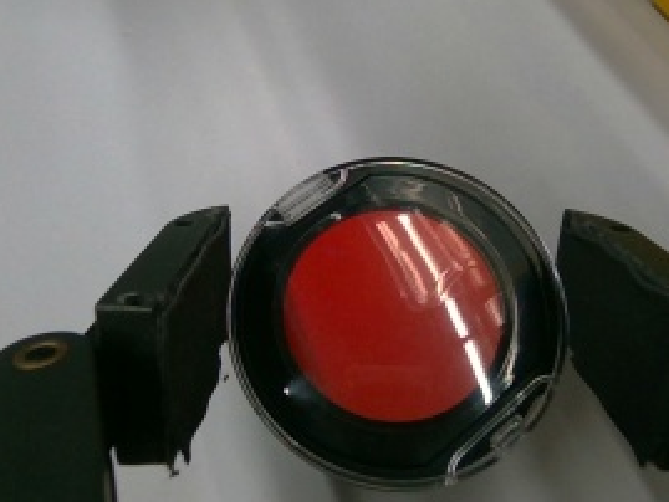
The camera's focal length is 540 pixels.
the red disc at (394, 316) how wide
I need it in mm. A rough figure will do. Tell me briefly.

Roughly 33 millimetres.

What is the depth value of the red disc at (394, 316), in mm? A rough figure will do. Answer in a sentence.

The depth is 82 millimetres.

